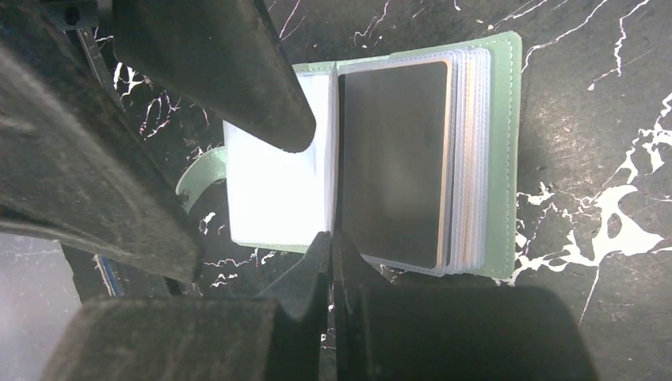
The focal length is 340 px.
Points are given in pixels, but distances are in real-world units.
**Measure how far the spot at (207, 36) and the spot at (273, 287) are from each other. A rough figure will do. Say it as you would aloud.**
Three inches.

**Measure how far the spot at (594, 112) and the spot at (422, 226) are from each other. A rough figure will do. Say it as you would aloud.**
Three inches.

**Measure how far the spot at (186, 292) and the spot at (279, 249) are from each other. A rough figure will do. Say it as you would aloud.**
Four inches.

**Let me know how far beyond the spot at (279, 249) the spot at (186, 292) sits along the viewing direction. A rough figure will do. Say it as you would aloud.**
Two inches.

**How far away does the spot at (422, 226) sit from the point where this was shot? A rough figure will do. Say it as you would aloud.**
Six inches.

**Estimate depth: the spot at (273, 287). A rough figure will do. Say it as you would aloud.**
Three inches.

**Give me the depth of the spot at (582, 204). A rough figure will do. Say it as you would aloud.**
Six inches.

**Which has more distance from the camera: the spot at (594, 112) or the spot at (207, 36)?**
The spot at (594, 112).

